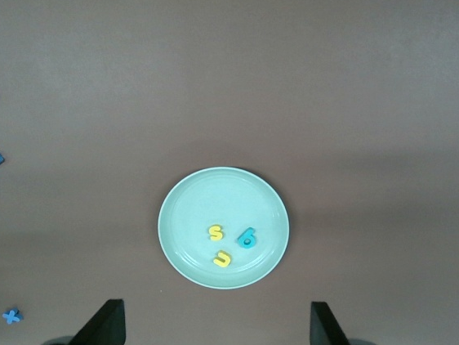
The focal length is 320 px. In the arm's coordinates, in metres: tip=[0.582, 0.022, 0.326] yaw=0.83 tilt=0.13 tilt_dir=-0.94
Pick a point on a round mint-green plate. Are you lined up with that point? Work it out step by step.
Round mint-green plate: at (229, 198)
Going straight down, the gripper lands at: (237, 181)
Offset right in the picture: about -0.013 m
Offset up in the picture: about -0.027 m
Picture right, in the arm's axes = (cos(yaw), sin(yaw)) = (cos(0.83), sin(0.83)) = (0.675, 0.738)
Picture up, in the arm's axes = (-sin(yaw), cos(yaw)) = (-0.738, 0.675)
Move = offset right * picture right + offset up * picture up = -0.013 * (0.675, 0.738) + (-0.027) * (-0.738, 0.675) = (0.011, -0.028) m
New position = tip + move = (0.582, 0.022) + (0.011, -0.028) = (0.593, -0.006) m
Length of the move = sqrt(0.011^2 + (-0.028)^2) = 0.030 m
Lined up (within 0.02 m)? 0.030 >= 0.02, so no
